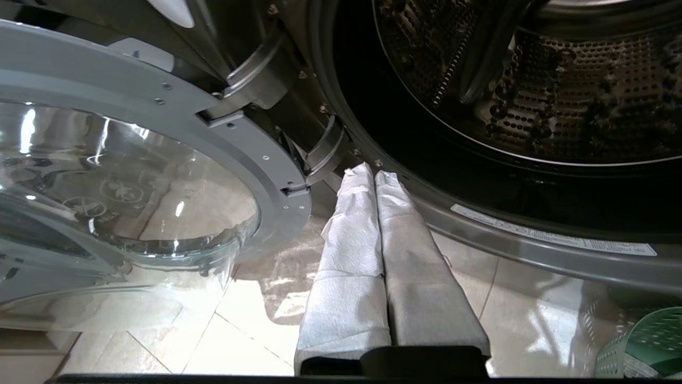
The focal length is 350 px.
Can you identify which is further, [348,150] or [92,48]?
[348,150]

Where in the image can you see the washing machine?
[533,229]

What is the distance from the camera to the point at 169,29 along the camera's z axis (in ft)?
0.869

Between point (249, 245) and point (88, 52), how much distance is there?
355 millimetres

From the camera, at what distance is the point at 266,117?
356 mm

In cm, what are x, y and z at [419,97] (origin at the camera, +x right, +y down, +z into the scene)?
(10.9, -14.1, 49.3)

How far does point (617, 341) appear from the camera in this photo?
1.843ft

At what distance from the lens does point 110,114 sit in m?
0.297

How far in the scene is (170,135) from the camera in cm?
32.6

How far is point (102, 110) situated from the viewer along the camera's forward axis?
29.2cm

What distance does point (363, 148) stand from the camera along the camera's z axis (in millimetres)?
454

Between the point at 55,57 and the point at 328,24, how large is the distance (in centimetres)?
20.4

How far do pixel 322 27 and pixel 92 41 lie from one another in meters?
0.174

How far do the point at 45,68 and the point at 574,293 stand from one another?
816mm

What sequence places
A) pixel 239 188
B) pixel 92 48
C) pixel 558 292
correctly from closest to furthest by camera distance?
pixel 92 48 → pixel 239 188 → pixel 558 292

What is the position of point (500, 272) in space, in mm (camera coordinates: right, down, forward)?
(330, 158, 729)

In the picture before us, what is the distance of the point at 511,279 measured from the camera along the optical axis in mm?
715

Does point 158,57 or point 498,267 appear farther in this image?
point 498,267
